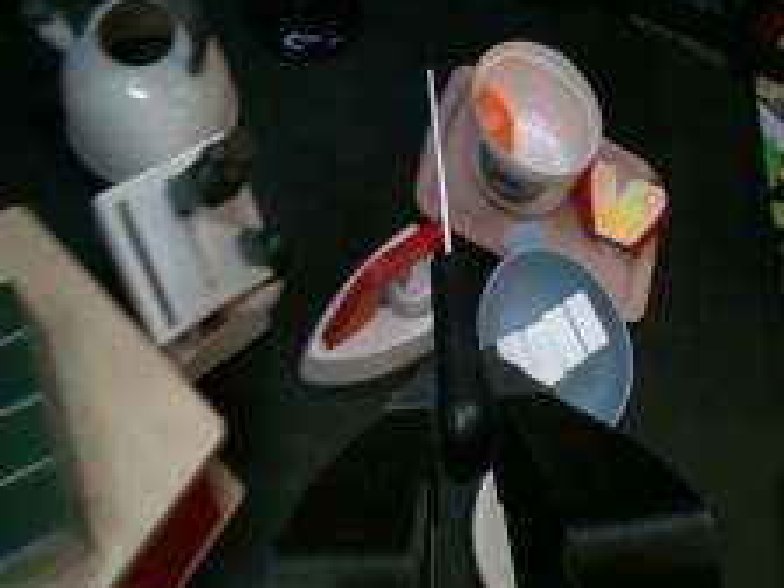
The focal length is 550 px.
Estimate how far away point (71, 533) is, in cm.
20.7
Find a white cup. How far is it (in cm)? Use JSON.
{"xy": [540, 117], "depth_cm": 48.9}
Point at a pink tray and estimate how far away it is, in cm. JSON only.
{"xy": [477, 218], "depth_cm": 46.6}
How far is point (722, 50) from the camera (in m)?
0.621
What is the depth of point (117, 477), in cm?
24.1
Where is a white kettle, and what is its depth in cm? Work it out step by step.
Position in the image: (145, 75)
Edge pixels: (64, 68), (199, 10)
Apparent size = sqrt((199 - 64)^2 + (68 - 10)^2) = 147 px
True size ≈ 10.5 cm
Distance from the camera = focal length * true size / apparent size = 550 * 10.5 / 147 = 39.3 cm
